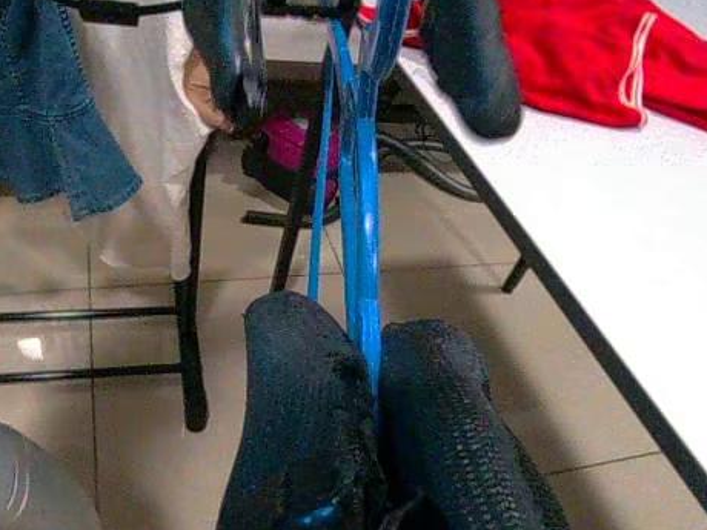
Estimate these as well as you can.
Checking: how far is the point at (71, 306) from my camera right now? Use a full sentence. The estimated depth of the point at (71, 306) from the camera is 111.2 cm.
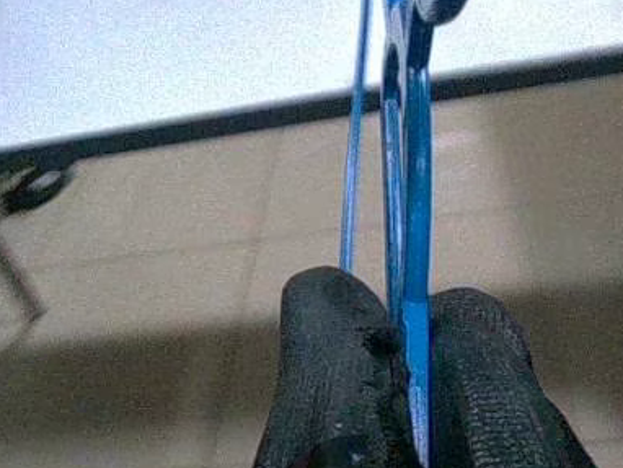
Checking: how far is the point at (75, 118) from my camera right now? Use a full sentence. The estimated depth of the point at (75, 118) from the camera is 36.6 cm.
